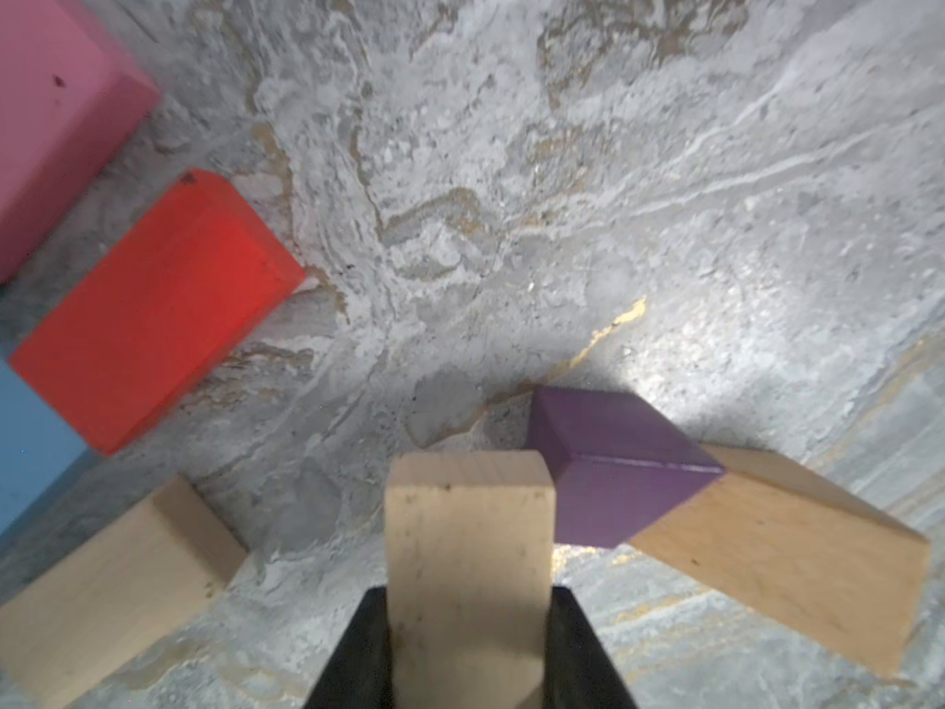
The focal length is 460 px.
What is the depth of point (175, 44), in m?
0.103
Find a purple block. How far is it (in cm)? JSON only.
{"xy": [626, 467], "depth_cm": 8.2}
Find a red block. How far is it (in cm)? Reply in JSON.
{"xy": [197, 272], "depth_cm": 9.8}
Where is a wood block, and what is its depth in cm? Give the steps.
Position in the image: (471, 504)
Edge pixels: (388, 616), (546, 614)
Apparent span = sqrt((546 - 388)**2 + (616 - 614)**2) = 158 px
Physical span ~ 2.8 cm
Depth = focal length * physical span / apparent span = 460 * 2.8 / 158 = 8.2 cm
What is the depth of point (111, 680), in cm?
13.5
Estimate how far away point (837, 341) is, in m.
0.119
